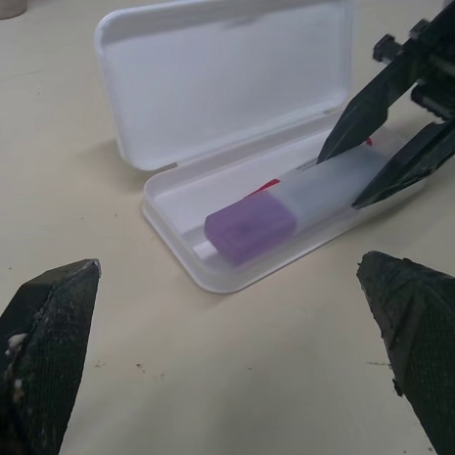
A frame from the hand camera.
[INFO] breadth of the purple cap: 2.9 cm
[INFO] the purple cap length estimate: 4.1 cm
